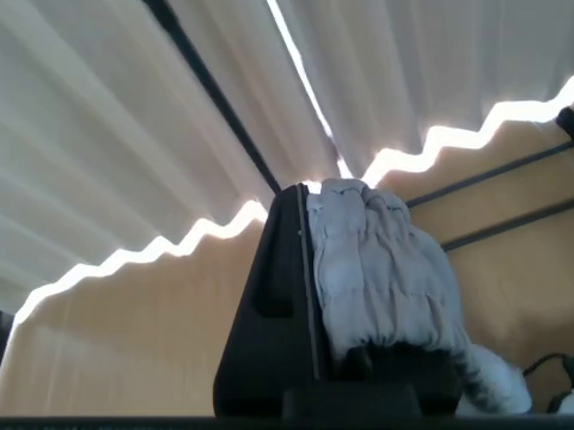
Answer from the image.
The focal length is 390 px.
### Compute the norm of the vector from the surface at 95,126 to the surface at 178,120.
approx 22.4 cm

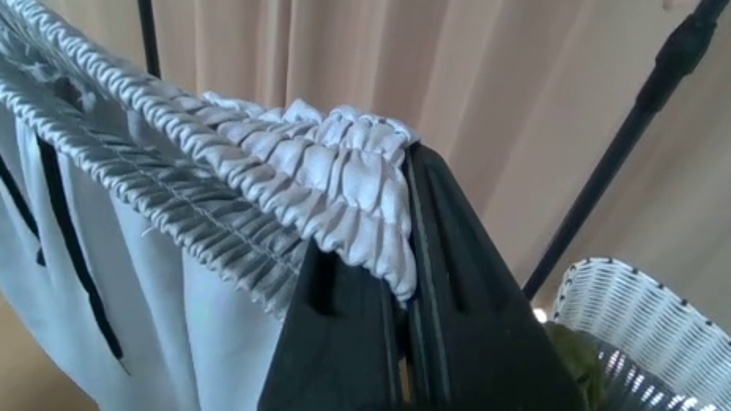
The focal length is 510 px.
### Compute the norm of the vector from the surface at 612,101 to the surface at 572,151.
approx 11.3 cm

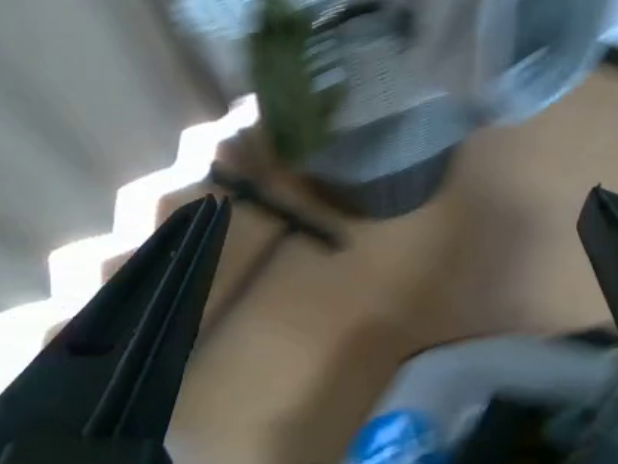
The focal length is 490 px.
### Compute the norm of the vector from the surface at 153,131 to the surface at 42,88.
approx 24.8 cm

